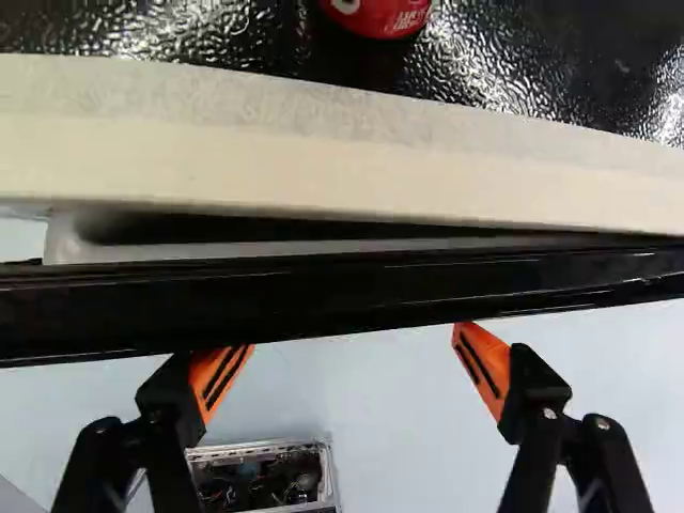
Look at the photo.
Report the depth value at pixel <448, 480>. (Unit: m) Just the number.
1.028
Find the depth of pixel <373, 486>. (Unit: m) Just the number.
0.962
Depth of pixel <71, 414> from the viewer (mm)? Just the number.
747
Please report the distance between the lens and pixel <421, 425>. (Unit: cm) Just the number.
99.5
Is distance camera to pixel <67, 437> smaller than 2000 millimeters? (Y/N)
Y
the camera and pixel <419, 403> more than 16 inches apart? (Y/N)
Y
